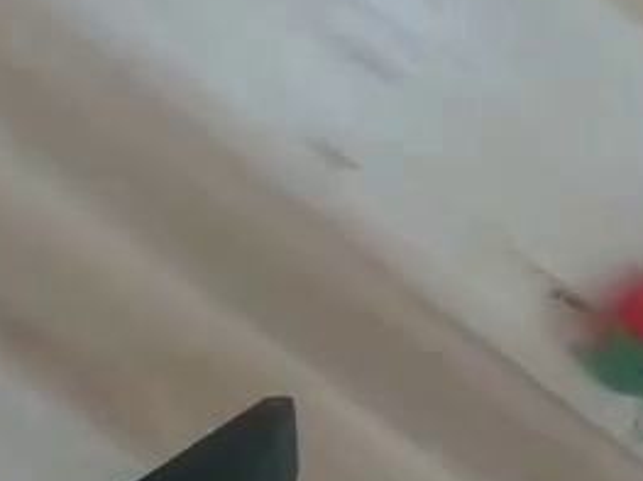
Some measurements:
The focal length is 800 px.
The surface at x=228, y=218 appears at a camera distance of 0.211 m.
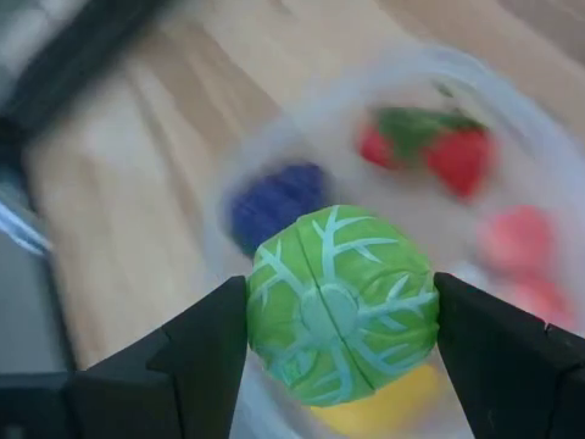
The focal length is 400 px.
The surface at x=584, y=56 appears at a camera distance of 0.195 m.
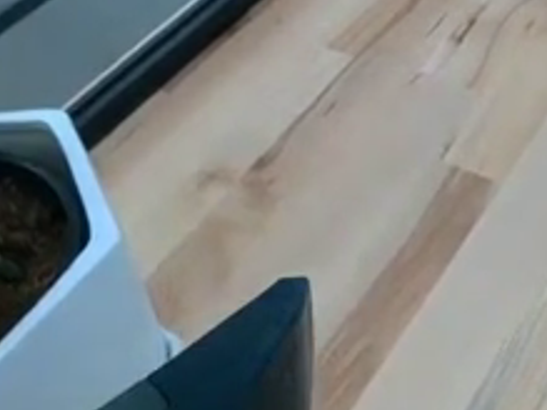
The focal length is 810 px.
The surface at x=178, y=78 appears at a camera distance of 0.540 m.
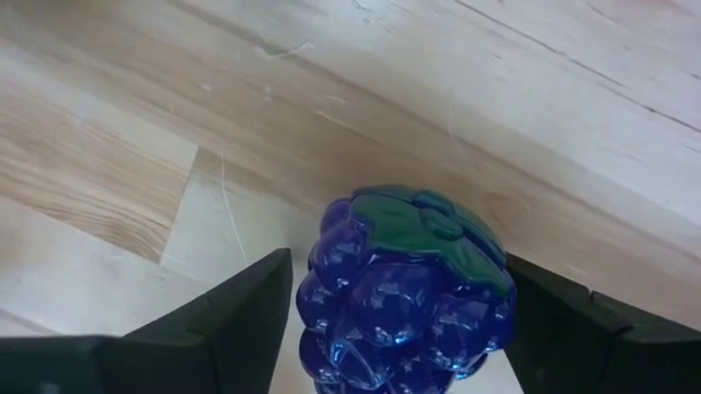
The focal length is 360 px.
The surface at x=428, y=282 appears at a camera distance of 0.068 m.
